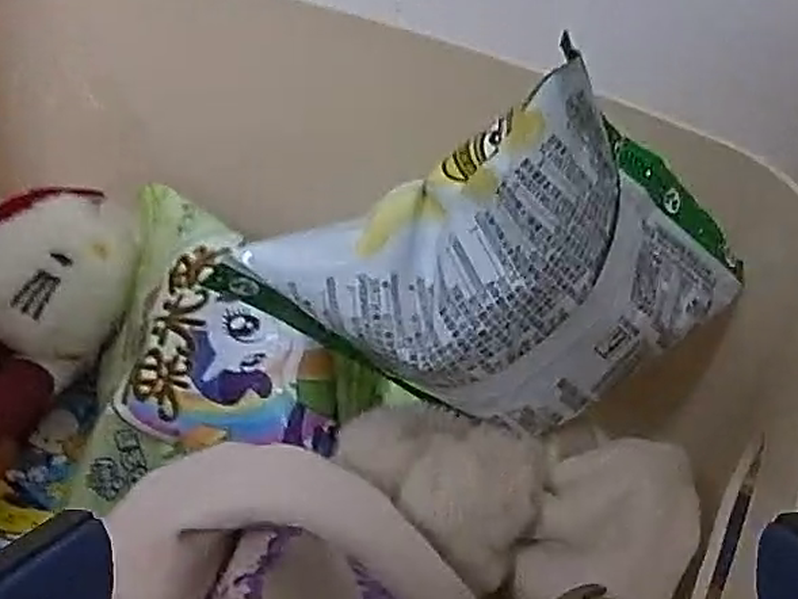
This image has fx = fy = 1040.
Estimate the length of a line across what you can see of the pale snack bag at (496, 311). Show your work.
Real size ~ 6.4 cm
Opposite edges: (414, 180), (566, 421)
Size in the image = sqrt((566 - 414)**2 + (421 - 180)**2) = 285 px
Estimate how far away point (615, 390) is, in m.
0.25
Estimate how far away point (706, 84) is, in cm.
34.8
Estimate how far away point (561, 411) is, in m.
0.24
